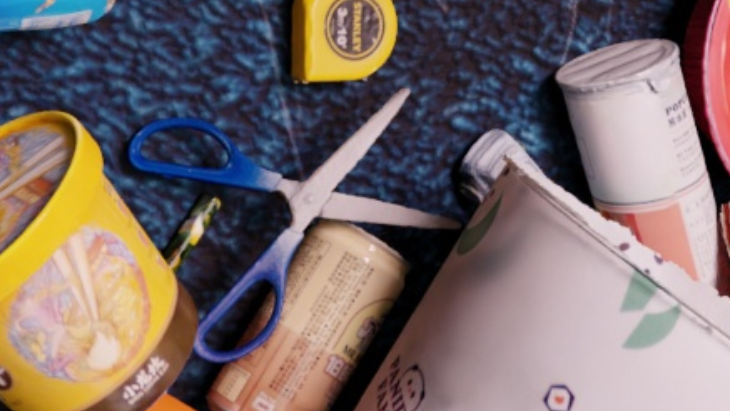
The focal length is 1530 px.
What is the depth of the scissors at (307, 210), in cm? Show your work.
Edge pixels: (205, 313), (460, 225)
Real size across the view ≈ 13.5 cm
Apparent size = √((460 − 205)² + (313 − 225)²) = 270 px
Distance = focal length × real size / apparent size = 1530 × 13.5 / 270 = 76.5 cm
